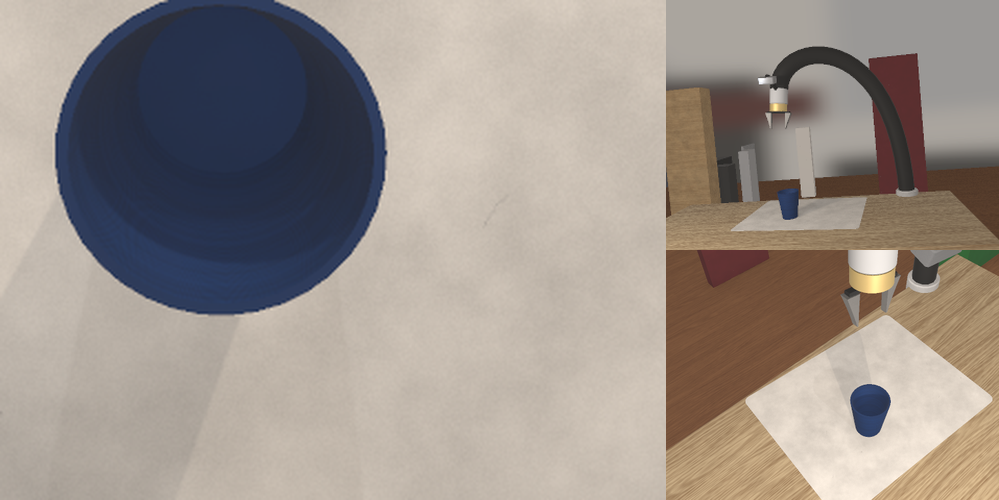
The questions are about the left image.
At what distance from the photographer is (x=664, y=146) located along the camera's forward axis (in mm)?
496

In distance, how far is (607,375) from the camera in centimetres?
51.5

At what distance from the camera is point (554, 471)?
52.2 centimetres

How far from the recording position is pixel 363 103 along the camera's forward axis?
1.281 feet

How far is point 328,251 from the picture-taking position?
40.3cm

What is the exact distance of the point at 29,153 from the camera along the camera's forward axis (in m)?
0.484

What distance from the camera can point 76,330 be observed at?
0.500m
